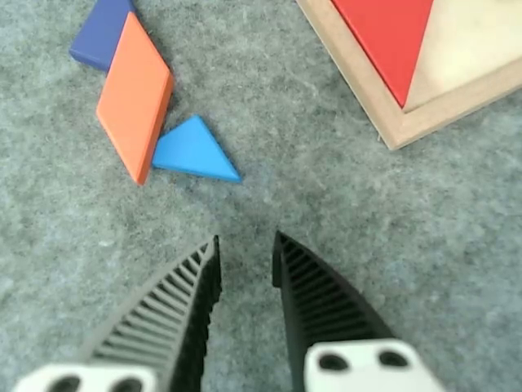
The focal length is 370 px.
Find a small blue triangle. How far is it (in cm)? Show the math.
Location: (193, 149)
Edge pixels: (195, 174), (205, 124)
Size in the image = √((205 - 195)² + (174 - 124)²) = 51 px
Real size ≈ 2.1 cm
Depth = focal length × real size / size in the image = 370 × 2.1 / 51 = 15.2 cm
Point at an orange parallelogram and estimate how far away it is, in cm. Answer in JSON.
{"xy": [134, 94], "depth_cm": 14.7}
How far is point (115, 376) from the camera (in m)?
0.069
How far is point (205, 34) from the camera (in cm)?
17.4
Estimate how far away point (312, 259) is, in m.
0.115
